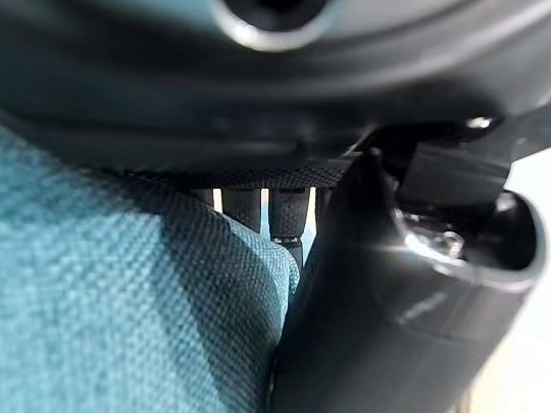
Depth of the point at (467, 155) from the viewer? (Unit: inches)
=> around 2.7 in
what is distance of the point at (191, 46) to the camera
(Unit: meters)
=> around 0.050 m
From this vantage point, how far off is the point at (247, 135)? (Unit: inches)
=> around 2.5 in
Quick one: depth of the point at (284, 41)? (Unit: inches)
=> around 2.0 in
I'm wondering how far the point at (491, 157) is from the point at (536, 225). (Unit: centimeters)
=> around 2.2 cm
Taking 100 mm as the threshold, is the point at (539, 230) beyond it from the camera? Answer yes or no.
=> no
